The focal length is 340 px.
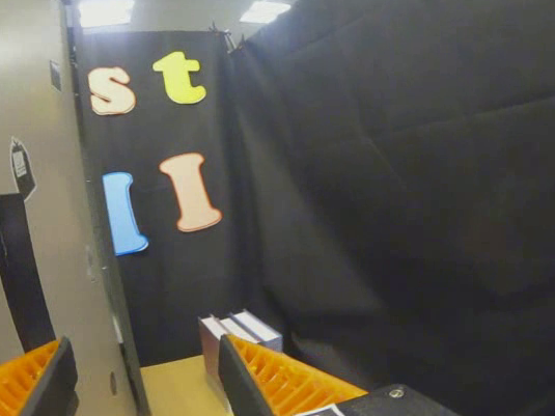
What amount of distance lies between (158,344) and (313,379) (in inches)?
44.63

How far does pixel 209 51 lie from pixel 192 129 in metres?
0.397

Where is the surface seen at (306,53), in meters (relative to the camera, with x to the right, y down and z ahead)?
(0.133, -0.551, 0.995)

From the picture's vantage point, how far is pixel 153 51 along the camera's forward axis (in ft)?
3.374

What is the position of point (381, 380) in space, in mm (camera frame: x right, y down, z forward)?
(402, 621, 953)

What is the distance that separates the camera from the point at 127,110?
0.963m

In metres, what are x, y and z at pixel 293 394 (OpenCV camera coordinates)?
(0.012, 0.072, 0.102)

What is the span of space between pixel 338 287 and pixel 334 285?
0.018 metres

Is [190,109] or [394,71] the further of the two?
[190,109]

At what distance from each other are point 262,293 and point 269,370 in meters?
1.279

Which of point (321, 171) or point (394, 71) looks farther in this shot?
point (321, 171)

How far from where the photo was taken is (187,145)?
111.8cm

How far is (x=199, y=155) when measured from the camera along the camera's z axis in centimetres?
115.1

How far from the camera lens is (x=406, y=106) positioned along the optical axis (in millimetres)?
796

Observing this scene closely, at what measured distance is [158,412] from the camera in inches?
23.85

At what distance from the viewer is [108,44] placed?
36.03 inches

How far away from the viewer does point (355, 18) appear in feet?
2.677

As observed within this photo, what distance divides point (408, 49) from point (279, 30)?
1.709 feet

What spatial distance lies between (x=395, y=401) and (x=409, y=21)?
0.914 metres

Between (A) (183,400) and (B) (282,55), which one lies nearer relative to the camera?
(A) (183,400)

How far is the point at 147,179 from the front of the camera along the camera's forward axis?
3.351ft
